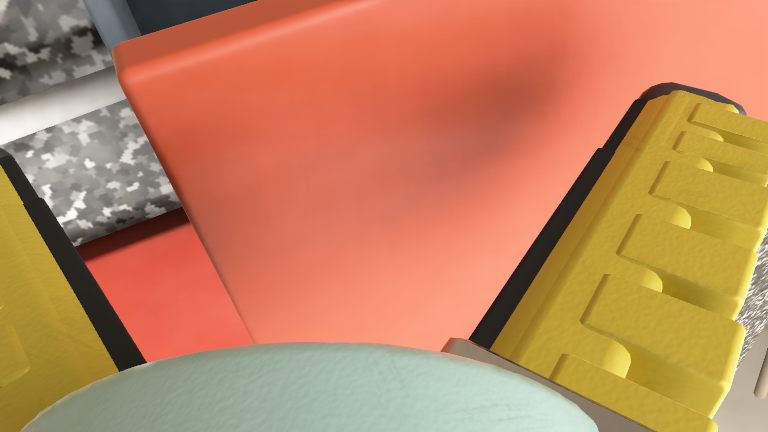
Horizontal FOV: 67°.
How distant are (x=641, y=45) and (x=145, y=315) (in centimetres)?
24.5

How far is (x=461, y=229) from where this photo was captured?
0.480 ft

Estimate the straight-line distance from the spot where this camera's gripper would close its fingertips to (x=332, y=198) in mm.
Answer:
6

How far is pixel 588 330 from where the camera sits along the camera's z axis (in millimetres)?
66

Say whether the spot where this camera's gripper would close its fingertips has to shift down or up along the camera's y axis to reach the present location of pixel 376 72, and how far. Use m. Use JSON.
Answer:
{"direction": "up", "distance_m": 0.018}

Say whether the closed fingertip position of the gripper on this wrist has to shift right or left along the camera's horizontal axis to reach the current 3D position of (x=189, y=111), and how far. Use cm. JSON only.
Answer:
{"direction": "left", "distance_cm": 2.1}

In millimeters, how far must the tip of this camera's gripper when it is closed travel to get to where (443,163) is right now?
26

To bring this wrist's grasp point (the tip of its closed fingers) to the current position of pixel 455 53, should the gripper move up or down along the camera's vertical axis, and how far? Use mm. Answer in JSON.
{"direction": "up", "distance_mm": 23}

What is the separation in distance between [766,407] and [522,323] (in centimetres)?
216.1

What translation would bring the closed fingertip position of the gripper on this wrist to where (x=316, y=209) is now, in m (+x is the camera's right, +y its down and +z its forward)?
(-0.003, 0.006, 0.004)

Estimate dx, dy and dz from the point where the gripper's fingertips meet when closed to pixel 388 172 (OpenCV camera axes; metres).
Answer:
(0.012, -0.001, 0.006)

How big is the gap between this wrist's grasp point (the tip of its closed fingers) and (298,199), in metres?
0.008

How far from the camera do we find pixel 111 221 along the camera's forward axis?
0.845 ft

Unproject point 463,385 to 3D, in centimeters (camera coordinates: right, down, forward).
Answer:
(0.6, 1.4, 4.7)

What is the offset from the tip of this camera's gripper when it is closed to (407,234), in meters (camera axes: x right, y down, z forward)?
(0.016, 0.012, 0.021)

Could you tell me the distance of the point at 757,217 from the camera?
7.6cm

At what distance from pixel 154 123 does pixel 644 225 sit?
0.07 meters

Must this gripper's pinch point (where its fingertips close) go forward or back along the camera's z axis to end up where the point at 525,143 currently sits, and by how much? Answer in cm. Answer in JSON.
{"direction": "forward", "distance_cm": 1.8}

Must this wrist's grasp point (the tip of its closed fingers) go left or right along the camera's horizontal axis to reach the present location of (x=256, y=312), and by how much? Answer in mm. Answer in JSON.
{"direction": "left", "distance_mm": 19}

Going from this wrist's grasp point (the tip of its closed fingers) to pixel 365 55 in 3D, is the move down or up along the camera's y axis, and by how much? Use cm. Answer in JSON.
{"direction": "up", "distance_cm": 2.1}
